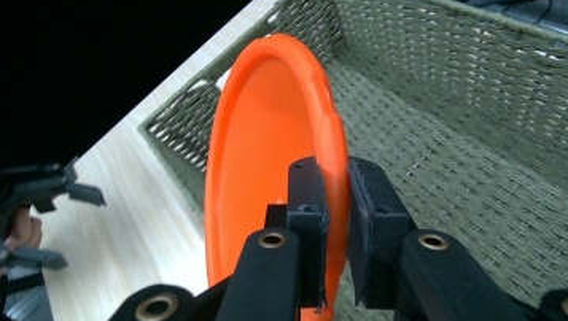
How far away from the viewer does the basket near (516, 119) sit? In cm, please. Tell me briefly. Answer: 29.9 cm or so.
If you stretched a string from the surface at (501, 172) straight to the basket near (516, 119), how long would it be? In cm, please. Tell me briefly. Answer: Estimated: 4.9 cm.
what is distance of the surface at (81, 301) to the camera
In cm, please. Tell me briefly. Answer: It's roughly 43.3 cm from the lens.
